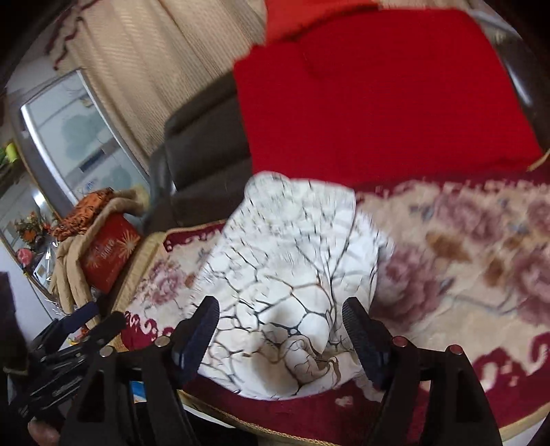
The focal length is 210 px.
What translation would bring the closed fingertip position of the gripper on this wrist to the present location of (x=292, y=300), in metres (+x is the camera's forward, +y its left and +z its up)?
(0.055, -0.012, -0.017)

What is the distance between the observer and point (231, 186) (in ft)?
1.99

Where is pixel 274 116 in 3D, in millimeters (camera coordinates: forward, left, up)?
(502, 10, 337)

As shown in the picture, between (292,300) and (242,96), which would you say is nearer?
(292,300)

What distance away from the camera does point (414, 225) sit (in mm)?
268

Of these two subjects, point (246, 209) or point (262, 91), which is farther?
point (262, 91)

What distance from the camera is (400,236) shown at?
0.889ft

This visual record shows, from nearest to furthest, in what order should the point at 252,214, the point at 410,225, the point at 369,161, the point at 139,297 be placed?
the point at 410,225
the point at 252,214
the point at 369,161
the point at 139,297

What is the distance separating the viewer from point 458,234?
0.693 feet

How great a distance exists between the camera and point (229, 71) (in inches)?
21.35

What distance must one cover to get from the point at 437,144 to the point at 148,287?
874mm

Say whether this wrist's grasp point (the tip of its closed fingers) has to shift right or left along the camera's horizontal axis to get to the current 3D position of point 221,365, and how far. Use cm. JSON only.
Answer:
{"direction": "left", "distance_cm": 5.3}

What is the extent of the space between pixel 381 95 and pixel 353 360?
535 millimetres

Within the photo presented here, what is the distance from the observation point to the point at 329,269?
219 mm

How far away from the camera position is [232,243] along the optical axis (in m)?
0.30

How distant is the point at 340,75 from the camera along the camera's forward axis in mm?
404

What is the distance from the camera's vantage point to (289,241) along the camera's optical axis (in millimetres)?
260

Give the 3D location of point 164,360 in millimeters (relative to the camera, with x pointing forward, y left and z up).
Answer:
(66, 46, -48)

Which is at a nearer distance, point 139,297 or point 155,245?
point 139,297

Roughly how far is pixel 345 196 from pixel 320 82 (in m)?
0.39

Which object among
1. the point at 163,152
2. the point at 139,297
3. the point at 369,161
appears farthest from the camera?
the point at 163,152

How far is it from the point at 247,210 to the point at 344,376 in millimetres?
289

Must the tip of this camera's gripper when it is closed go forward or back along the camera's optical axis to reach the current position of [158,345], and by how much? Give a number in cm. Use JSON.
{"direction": "back", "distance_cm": 5.7}

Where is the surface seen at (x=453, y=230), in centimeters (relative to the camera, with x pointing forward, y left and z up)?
(22.0, -24.3, 1.5)

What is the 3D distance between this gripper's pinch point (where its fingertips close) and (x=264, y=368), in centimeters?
6.7

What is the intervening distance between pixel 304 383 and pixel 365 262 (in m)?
0.14

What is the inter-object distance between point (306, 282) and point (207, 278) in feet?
0.44
